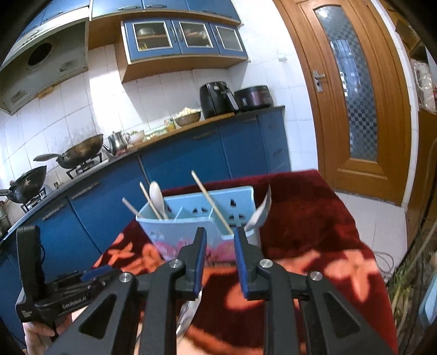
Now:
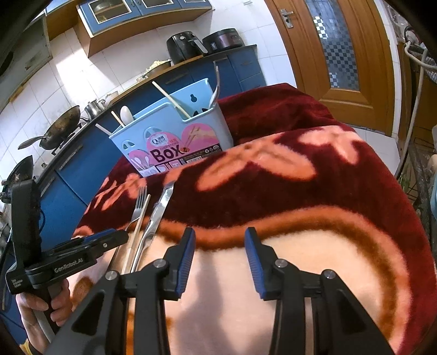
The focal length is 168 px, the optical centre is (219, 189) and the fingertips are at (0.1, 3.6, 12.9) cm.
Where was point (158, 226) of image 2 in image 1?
[187, 330]
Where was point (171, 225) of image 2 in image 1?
[200, 333]
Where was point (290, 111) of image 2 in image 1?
[320, 224]
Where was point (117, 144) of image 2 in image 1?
[144, 229]
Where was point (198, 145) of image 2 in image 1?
[230, 257]
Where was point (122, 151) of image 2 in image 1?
[148, 235]
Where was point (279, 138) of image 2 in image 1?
[308, 266]
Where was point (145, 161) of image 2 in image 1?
[172, 253]
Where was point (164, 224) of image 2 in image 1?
[193, 330]
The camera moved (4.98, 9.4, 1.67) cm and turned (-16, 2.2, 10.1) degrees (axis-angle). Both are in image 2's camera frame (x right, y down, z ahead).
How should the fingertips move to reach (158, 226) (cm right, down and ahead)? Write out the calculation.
In image 1: (187, 330)
Lens distortion: noticeable, but triangulation still works here
With the camera's turn undone = (187, 330) rotated by (16, -2.2, -10.1) degrees = (204, 268)
Shift in x = 204 - 158 = 46 px
Pixels from centre = 204 - 219 = -15 px
Depth = (focal length * move right - pixels from centre * move ahead) / shift = (168 * 4.98 - (-15) * 1.67) / 46 = (836.64 - (-25.05)) / 46 = 861.69 / 46 = 18.7 cm
Right of the camera: about -7.2 cm
Down from the camera: about 4.4 cm
Offset = (right, down, depth) - fingertips = (-7.2, 4.4, 18.7) - (0.1, 3.6, 12.9) = (-7.3, 0.8, 5.8) cm
Would closing now pinch that exact spot? no
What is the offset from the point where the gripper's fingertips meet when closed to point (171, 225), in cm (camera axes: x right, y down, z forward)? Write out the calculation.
In image 1: (200, 333)
Lens distortion: too large to triangulate
Depth by eye: about 17.5 cm
Right of the camera: about -5.2 cm
Down from the camera: about 3.9 cm
Offset = (right, down, depth) - fingertips = (-5.2, 3.9, 17.5) - (0.1, 3.6, 12.9) = (-5.3, 0.3, 4.6) cm
Would closing now pinch that exact spot? no
